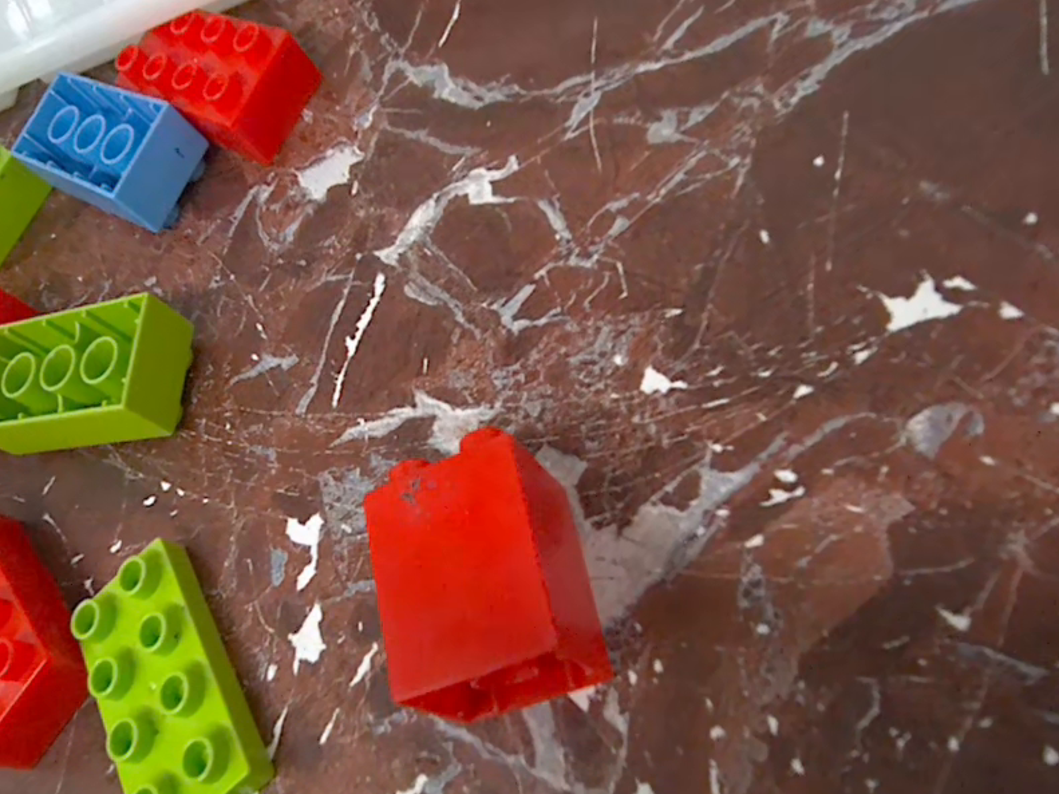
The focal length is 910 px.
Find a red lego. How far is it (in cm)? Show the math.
Pixel: (494, 644)
Edge pixels: (449, 460), (509, 711)
Size in the image = sqrt((509 - 449)^2 + (711 - 460)^2) = 258 px
Real size: about 4.6 cm
Depth = focal length * real size / size in the image = 910 * 4.6 / 258 = 16.2 cm
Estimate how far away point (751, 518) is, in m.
0.171
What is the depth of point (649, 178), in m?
0.208
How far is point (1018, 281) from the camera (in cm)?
16.4
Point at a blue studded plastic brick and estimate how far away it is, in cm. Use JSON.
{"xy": [110, 142], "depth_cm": 27.8}
